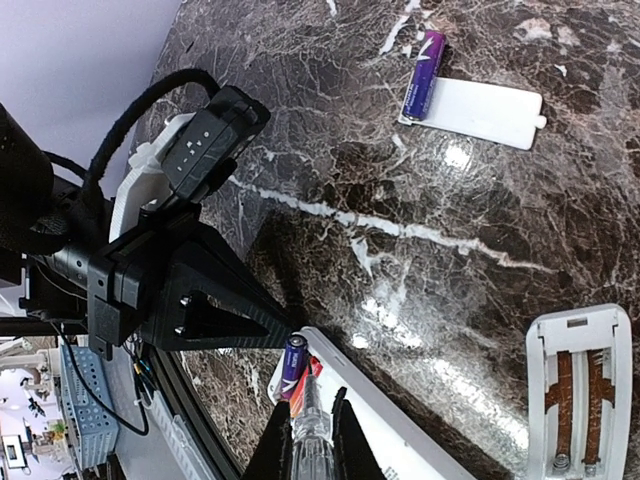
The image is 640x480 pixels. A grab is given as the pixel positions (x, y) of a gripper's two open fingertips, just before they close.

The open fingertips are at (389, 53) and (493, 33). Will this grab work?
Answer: Yes

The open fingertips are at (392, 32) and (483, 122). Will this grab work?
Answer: Yes

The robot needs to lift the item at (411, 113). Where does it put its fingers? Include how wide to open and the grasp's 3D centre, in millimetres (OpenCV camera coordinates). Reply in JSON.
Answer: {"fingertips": [[398, 75], [461, 84]], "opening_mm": 34, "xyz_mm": [53, -73, 136]}

